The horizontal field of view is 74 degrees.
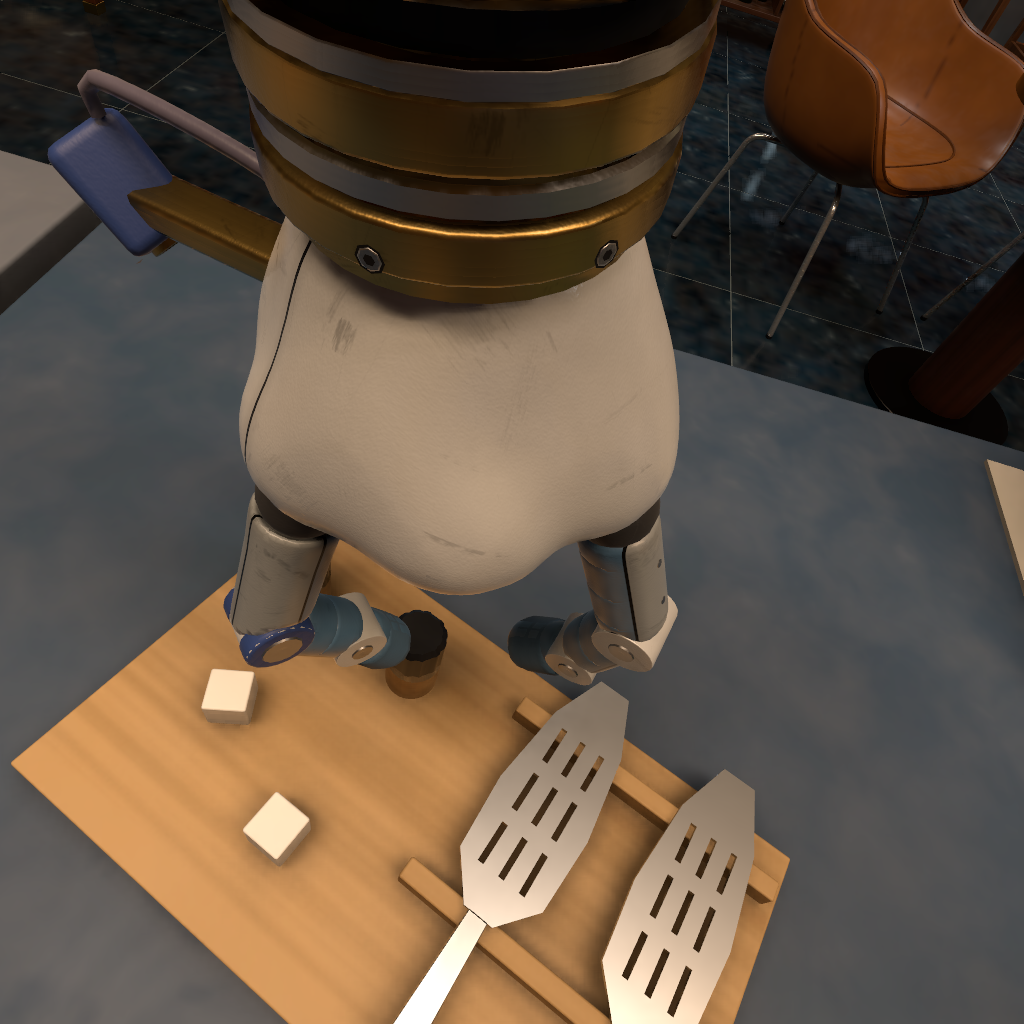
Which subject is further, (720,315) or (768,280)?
(768,280)

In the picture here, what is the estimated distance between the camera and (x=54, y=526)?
1.005ft

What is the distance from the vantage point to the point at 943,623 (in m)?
0.378

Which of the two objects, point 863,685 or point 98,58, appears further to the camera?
point 98,58

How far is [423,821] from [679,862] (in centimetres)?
9.8

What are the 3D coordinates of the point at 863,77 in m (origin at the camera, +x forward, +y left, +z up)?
(1.411, -0.730, 0.902)

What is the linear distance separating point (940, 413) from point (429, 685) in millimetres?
1930

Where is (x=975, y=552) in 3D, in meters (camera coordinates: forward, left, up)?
(0.416, -0.284, -0.025)

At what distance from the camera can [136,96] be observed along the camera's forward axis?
5.00 inches

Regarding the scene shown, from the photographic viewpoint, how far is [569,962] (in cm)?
24.1

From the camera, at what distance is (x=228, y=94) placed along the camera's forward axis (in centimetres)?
206.5

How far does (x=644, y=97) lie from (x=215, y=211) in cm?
10.6

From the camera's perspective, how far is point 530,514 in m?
0.113

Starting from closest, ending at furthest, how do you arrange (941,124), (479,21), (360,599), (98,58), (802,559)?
1. (479,21)
2. (360,599)
3. (802,559)
4. (941,124)
5. (98,58)

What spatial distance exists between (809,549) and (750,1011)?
0.754ft

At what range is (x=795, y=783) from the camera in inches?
12.02

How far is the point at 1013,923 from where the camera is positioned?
28.8 centimetres

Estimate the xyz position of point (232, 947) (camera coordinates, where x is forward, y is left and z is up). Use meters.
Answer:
(0.224, 0.092, -0.144)

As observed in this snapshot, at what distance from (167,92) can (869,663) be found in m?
2.428

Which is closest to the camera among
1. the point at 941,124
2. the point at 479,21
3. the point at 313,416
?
the point at 479,21

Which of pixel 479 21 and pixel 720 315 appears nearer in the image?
pixel 479 21

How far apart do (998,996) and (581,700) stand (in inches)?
7.87

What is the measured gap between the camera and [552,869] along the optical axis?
24.6 centimetres
